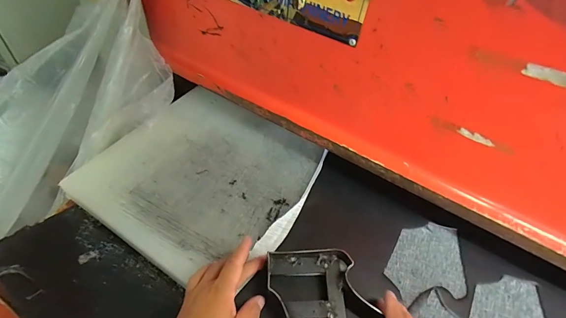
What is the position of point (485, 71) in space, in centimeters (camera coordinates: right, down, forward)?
(21.0, -9.1, 33.5)

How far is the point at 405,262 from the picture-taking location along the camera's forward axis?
17.35 inches

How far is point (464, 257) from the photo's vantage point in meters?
0.453

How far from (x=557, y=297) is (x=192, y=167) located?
1.776 ft

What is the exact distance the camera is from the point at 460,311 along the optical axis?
405 millimetres

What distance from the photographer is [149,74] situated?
1.764 ft

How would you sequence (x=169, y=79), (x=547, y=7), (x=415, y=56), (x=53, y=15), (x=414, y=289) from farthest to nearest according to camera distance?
(x=53, y=15) > (x=169, y=79) > (x=414, y=289) > (x=415, y=56) > (x=547, y=7)

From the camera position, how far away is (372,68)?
0.402m

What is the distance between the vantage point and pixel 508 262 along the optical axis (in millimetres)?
463

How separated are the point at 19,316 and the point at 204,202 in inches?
9.58

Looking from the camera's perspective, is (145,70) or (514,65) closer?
(514,65)

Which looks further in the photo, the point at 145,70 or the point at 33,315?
the point at 145,70

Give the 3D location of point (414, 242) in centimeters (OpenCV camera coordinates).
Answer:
(18.8, 12.0, 46.2)

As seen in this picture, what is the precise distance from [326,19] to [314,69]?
0.071 m

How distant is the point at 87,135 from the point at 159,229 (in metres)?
0.217

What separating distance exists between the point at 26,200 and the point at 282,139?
1.503 ft

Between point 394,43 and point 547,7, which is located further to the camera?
point 394,43

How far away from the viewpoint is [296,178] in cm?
51.2

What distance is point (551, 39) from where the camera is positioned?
28.9 centimetres

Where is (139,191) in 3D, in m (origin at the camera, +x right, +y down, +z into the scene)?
(-0.212, 0.048, 0.474)

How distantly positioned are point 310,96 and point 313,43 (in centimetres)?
7.8

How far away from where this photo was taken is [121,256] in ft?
1.462

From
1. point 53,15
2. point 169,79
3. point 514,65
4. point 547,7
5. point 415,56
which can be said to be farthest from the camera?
point 53,15
